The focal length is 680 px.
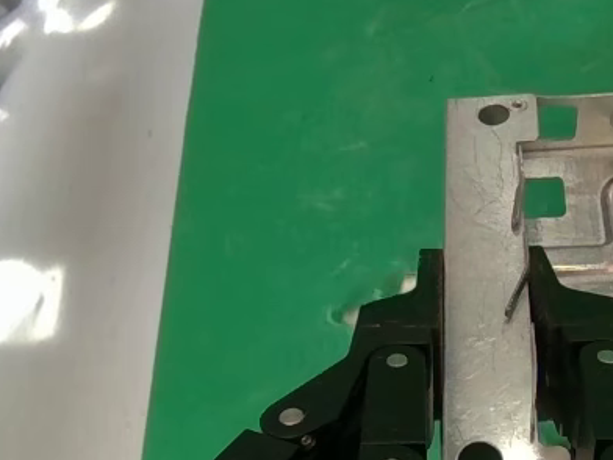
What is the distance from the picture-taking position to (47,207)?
1.735 ft

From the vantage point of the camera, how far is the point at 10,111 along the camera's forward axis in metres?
0.59

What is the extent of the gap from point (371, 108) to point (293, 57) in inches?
1.96

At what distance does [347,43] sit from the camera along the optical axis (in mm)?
280

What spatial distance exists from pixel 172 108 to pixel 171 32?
0.07 m

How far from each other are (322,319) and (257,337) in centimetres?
2.6

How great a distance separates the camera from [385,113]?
0.26m

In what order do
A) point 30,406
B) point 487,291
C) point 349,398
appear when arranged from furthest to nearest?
point 30,406 > point 487,291 > point 349,398

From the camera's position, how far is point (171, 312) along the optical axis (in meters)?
0.27

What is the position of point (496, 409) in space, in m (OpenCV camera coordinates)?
(0.038, 0.036, 0.130)

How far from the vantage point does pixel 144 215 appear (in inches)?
18.56

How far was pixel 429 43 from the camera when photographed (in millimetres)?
259

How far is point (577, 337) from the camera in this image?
0.12 m

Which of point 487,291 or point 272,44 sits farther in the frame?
point 272,44

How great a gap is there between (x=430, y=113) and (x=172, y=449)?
0.15 m

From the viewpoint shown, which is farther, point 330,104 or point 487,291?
point 330,104

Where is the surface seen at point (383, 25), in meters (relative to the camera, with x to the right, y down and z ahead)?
(0.032, -0.082, 0.274)

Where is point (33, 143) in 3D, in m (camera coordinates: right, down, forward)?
(-0.201, -0.065, 0.563)

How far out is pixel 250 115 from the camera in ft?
0.96

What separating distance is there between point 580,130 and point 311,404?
12.6 centimetres

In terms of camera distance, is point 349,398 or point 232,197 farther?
point 232,197

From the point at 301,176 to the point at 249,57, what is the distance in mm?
70

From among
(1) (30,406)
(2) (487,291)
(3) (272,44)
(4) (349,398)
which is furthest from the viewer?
(1) (30,406)
